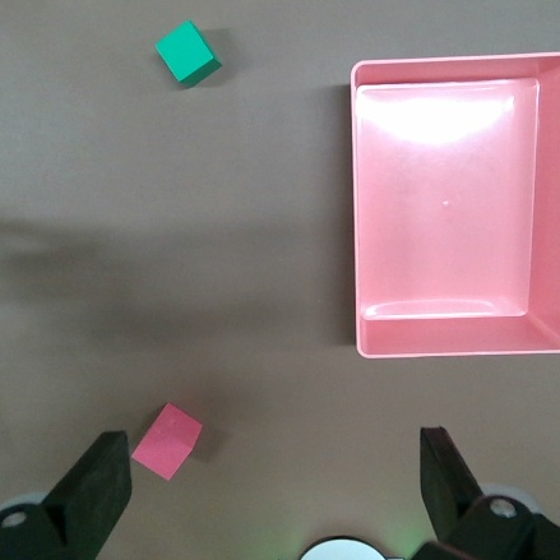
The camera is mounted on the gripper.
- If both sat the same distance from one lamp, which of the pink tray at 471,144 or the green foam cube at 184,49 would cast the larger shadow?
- the pink tray
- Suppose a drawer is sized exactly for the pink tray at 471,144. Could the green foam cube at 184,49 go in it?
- yes
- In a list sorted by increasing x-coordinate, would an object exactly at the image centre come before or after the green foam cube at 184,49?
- after
